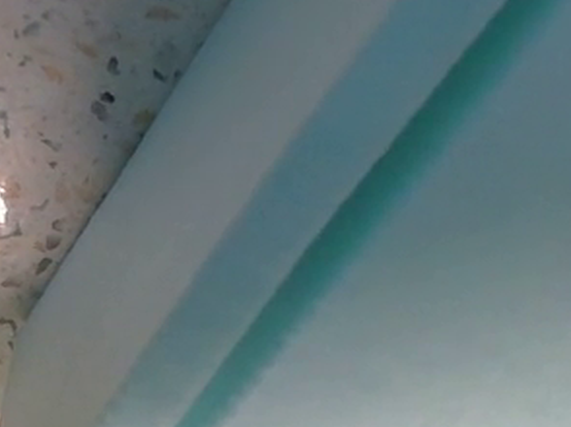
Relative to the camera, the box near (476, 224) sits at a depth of 6.6cm.
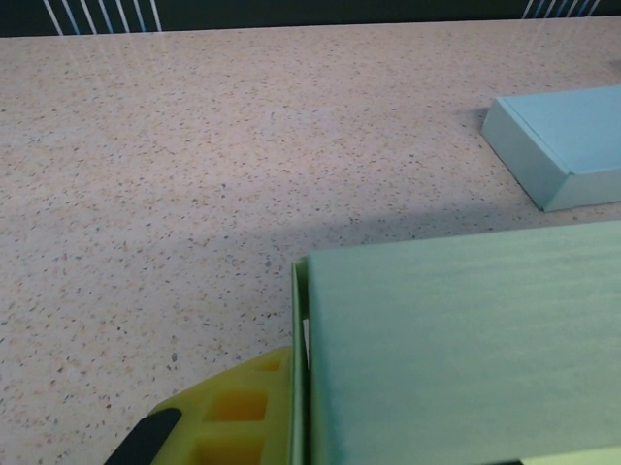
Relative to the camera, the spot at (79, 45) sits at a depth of 42.6cm.
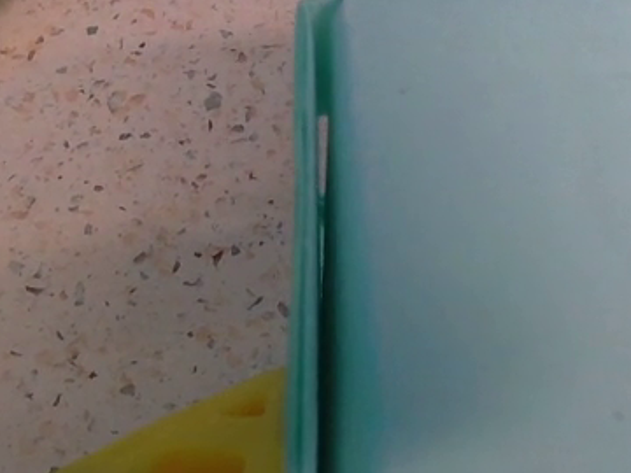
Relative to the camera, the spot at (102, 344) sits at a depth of 14.4cm.
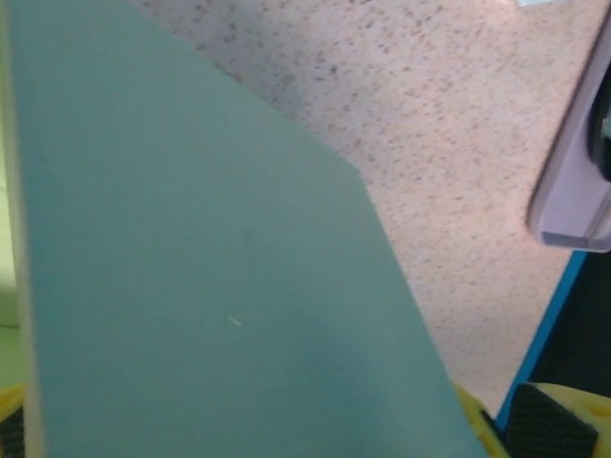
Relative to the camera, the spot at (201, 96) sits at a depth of 13.2cm.
